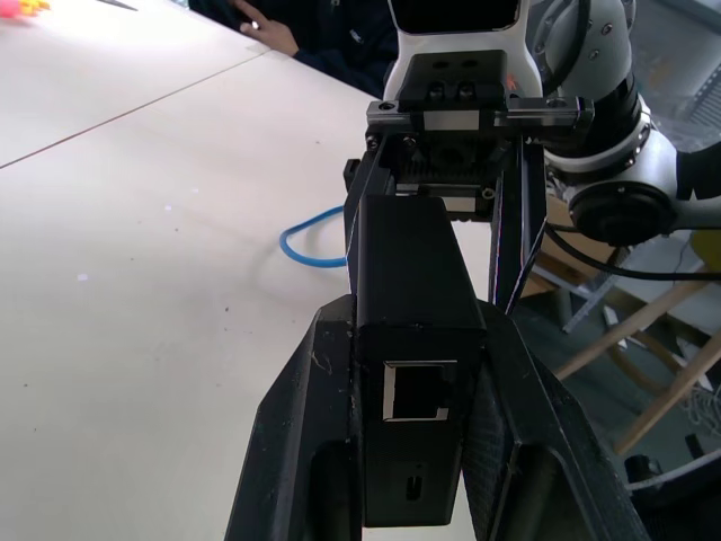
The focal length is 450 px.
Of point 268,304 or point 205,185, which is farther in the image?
point 205,185

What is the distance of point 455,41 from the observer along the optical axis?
0.480ft

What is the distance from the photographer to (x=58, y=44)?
447 mm

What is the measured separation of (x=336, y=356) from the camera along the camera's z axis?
7.0 centimetres

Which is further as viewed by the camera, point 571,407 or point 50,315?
point 50,315

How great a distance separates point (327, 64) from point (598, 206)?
2.178 ft

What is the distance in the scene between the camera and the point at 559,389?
2.62 inches

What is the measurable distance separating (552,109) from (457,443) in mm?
109

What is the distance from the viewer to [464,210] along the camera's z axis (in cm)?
16.3

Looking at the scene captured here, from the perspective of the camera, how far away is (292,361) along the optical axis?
74 mm

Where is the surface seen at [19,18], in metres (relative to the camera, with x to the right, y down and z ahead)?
(-0.352, -0.263, 0.456)

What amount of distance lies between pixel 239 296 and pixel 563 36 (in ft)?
0.77

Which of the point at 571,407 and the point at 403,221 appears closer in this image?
the point at 571,407

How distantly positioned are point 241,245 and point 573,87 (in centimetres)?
23.3

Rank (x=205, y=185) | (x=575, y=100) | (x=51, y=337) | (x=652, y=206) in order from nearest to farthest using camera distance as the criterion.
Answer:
(x=575, y=100) < (x=51, y=337) < (x=652, y=206) < (x=205, y=185)

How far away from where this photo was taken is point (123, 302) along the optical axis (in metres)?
0.25

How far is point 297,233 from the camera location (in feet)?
1.18

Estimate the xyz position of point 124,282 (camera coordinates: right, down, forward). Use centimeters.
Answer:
(-13.9, 0.6, 26.0)

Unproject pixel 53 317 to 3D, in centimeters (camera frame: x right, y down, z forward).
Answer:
(-15.9, 2.3, 22.8)

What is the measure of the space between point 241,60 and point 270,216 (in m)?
0.37

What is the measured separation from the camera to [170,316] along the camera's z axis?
0.26 m

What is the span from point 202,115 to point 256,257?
0.693 feet

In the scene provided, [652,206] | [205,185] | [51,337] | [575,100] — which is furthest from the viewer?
[205,185]
